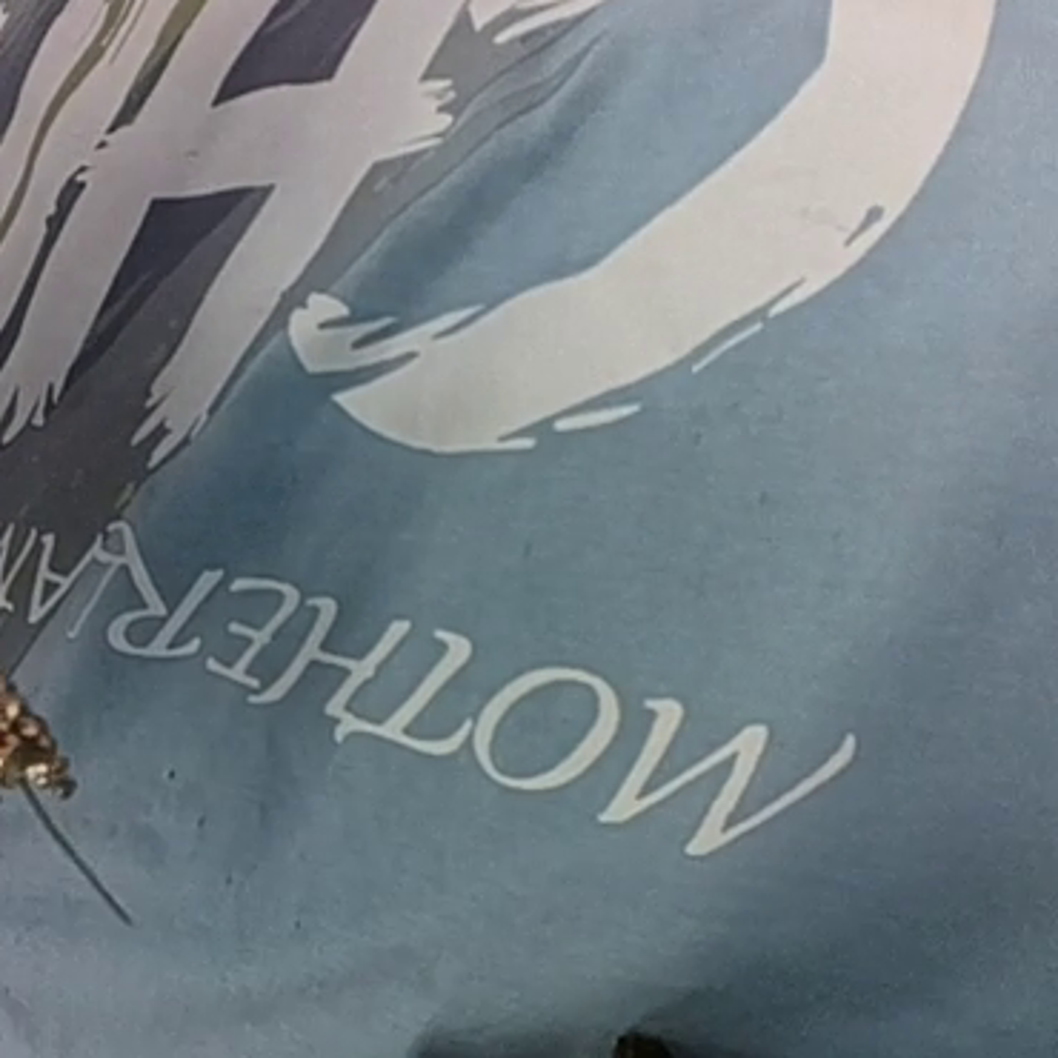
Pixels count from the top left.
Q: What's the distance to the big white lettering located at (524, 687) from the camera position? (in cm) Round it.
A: Maybe 10 centimeters.
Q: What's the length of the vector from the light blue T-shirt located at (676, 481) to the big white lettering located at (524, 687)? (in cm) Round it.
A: It comes to 3 centimeters.
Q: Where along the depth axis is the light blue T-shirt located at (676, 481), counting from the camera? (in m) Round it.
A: Roughly 0.10 meters from the viewpoint.
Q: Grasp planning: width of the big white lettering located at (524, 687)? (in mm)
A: I'd put it at 16 millimeters.
